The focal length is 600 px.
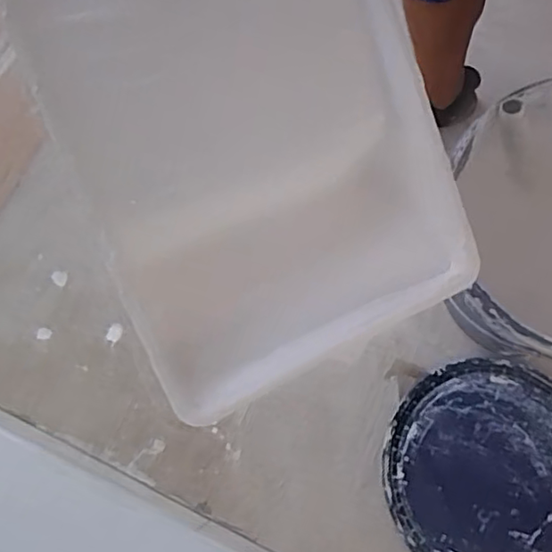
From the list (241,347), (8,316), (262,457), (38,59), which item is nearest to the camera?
(38,59)

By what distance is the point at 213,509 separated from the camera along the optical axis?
97.8 centimetres

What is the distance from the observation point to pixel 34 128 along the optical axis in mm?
1150

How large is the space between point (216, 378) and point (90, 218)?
0.70 metres

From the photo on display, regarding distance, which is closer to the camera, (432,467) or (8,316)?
(432,467)

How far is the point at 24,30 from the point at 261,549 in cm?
81.2

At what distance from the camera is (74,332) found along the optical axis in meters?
1.07

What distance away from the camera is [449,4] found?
0.73m

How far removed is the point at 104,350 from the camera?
3.437ft

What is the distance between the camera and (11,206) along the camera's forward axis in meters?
1.13

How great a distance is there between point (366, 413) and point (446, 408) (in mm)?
122

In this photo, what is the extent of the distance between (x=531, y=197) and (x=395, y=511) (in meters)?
0.49

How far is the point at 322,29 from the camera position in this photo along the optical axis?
1.579 feet

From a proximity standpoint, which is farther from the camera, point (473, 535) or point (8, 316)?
point (8, 316)

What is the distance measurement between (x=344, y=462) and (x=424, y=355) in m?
0.20

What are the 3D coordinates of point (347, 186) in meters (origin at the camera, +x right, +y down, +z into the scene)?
(0.061, -0.076, 0.501)

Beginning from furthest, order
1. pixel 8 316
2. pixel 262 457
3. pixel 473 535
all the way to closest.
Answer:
1. pixel 8 316
2. pixel 262 457
3. pixel 473 535

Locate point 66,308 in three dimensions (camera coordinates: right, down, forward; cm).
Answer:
(-35.7, 5.1, 108.2)

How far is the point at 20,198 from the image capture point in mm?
1133

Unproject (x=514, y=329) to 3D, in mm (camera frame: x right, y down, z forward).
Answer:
(244, 54, 605)

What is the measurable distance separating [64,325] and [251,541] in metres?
0.47

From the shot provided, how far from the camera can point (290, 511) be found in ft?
3.13

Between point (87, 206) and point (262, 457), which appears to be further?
point (87, 206)
